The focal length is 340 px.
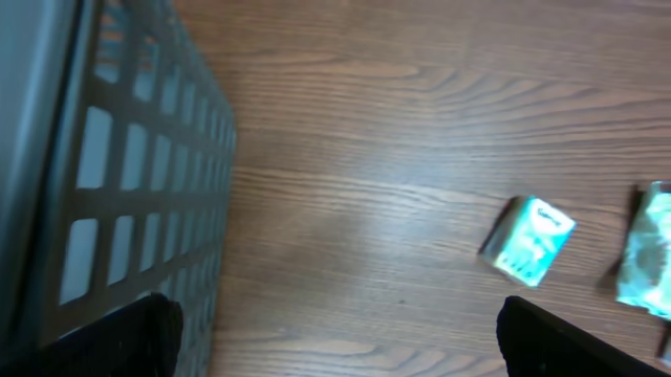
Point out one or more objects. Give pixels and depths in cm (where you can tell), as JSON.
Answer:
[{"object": "black mesh basket", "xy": [126, 189]}, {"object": "small teal packet", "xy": [529, 241], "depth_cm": 30.9}]

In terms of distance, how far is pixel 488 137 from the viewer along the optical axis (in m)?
0.343

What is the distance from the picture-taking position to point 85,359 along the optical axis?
0.064m

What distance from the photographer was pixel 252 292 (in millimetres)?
338

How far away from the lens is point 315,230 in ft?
1.115

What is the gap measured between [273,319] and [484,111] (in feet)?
0.980

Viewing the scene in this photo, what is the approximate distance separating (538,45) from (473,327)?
294 millimetres

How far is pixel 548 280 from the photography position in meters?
0.336

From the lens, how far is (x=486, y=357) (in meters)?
0.334

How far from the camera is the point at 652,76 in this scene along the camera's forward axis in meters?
0.345

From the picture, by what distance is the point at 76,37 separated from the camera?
3.62 inches

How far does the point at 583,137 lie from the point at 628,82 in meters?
0.075

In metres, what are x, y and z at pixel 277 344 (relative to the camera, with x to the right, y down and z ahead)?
(-0.059, 0.154, 0.336)

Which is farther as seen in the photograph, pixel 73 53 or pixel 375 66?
pixel 375 66

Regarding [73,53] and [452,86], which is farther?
[452,86]

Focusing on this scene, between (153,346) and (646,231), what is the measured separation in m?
0.413

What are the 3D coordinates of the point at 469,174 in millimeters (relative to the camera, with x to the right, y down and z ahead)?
(133, -15, 341)
